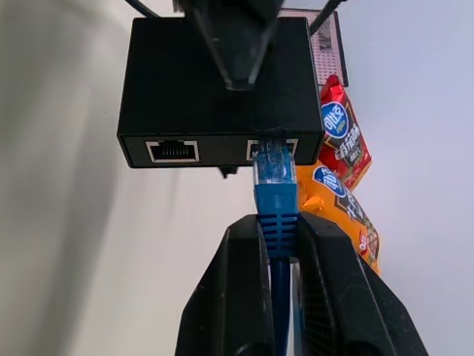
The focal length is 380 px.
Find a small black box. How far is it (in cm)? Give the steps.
Location: (180, 121)
Endpoints: (124, 93), (317, 89)
Apparent span = sqrt((317 - 124)^2 + (93 - 89)^2) = 193 px
Physical span ≈ 5.6 cm
Depth = focal length * physical span / apparent span = 380 * 5.6 / 193 = 11.0 cm
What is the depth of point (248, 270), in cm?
7.1
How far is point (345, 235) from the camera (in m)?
0.083
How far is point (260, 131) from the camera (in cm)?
10.6
